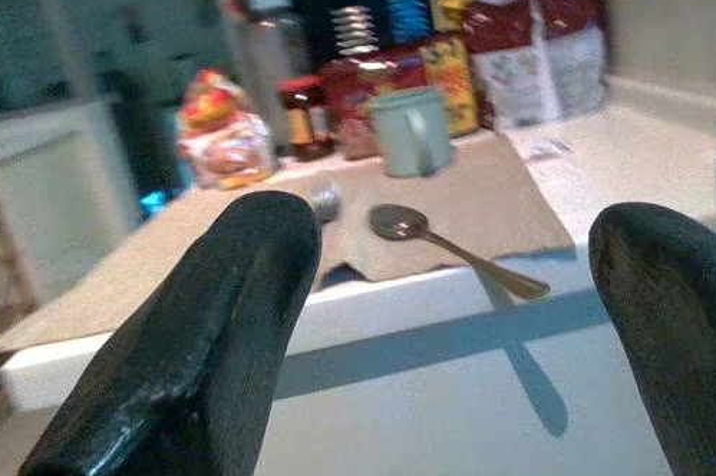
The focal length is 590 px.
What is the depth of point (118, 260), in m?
0.546
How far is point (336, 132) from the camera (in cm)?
73.4
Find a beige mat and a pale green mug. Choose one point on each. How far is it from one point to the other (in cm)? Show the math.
Beige mat: pixel (159, 238), depth ≈ 57.8 cm
Pale green mug: pixel (412, 128), depth ≈ 57.9 cm
Difference across the image ≈ 27.2 cm
Depth difference = 57.9 - 57.8 = 0.1 cm
Total distance = sqrt(difference across the image^2 + depth difference^2) = sqrt(27.2^2 + 0.1^2) = 27.2 cm
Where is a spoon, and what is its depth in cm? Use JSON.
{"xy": [446, 245], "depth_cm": 40.9}
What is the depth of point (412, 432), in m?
0.417
